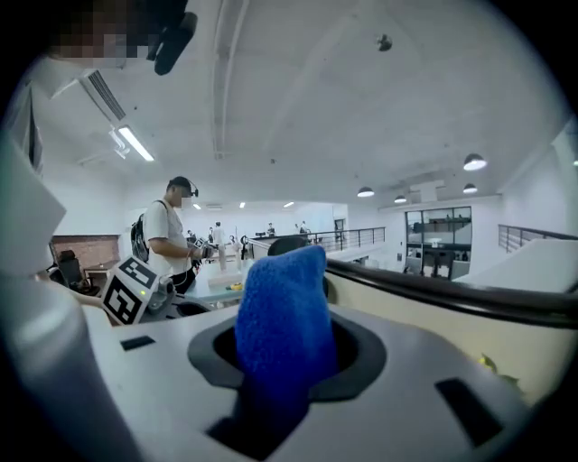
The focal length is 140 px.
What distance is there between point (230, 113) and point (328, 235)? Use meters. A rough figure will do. 4.87m
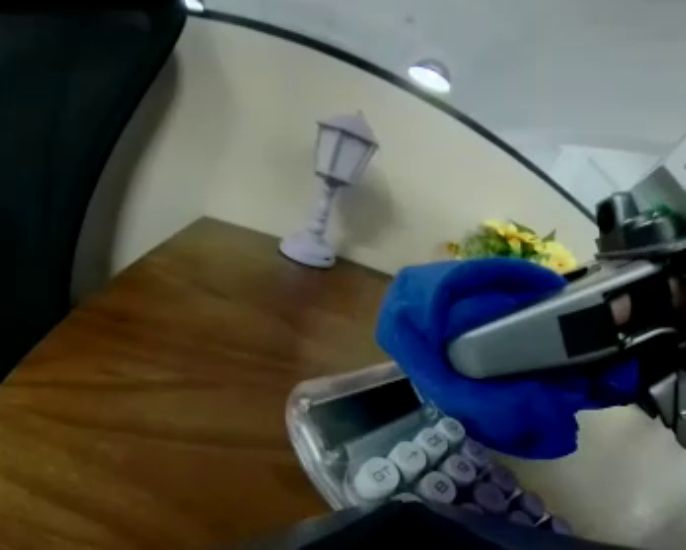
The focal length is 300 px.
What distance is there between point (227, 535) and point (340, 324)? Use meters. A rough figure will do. 0.20m
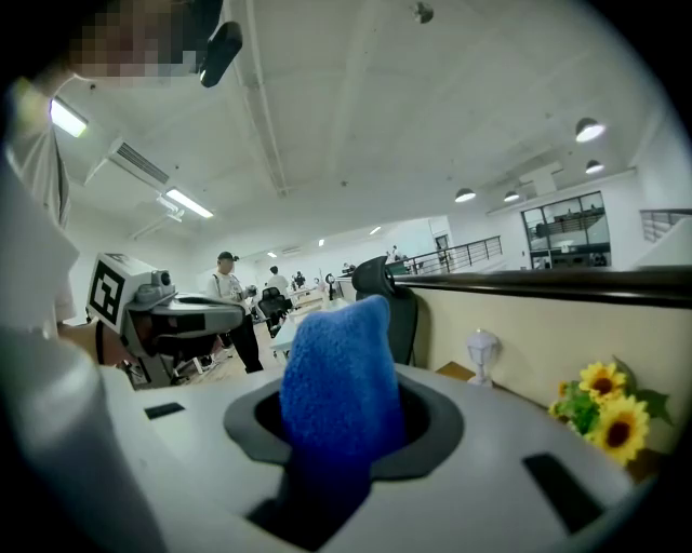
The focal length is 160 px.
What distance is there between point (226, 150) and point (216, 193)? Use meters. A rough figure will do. 1.15m
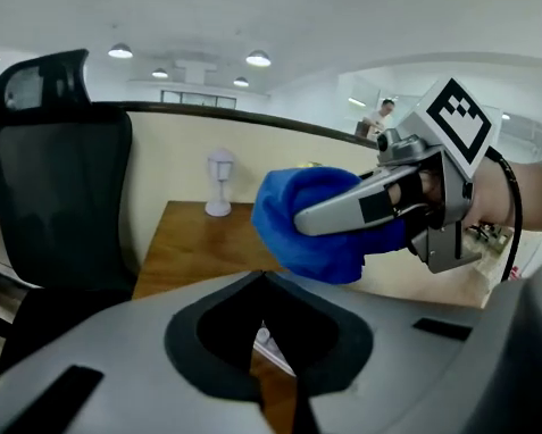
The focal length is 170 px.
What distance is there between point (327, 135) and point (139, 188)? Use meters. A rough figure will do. 0.65m
